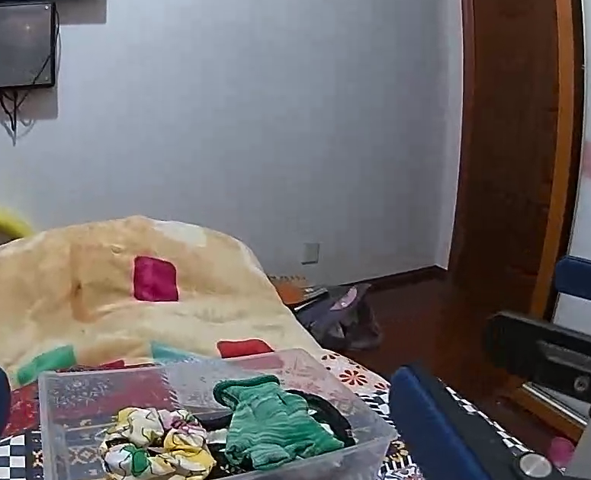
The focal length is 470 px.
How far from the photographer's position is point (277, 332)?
0.83 m

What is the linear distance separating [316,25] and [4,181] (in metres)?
1.36

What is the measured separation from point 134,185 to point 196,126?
313mm

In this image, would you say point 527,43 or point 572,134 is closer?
point 572,134

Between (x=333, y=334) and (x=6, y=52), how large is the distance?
4.809 feet

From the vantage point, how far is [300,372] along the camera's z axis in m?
0.47

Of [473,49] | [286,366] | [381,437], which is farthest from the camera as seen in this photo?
[473,49]

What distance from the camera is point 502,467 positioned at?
0.240ft

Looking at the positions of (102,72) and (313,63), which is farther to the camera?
(313,63)

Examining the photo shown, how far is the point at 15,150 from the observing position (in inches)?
52.56

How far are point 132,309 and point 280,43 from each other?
4.446ft

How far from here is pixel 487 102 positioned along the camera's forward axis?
2.11 metres

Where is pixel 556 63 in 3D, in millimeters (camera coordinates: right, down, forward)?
(1180, -740, 1723)

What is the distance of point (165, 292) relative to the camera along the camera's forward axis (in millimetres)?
824

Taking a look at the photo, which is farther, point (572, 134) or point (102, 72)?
point (102, 72)

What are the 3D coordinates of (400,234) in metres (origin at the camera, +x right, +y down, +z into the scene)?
(0.542, -0.028, 2.363)

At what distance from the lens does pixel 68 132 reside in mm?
1417

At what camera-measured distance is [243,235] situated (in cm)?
188.6

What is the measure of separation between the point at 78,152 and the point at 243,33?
0.76 metres

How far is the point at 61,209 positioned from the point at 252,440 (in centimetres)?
143.0

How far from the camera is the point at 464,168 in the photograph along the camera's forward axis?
2330mm

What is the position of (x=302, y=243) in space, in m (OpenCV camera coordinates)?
(0.031, 0.015, 2.051)

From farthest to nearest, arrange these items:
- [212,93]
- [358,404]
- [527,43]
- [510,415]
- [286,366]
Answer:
[527,43], [212,93], [510,415], [286,366], [358,404]
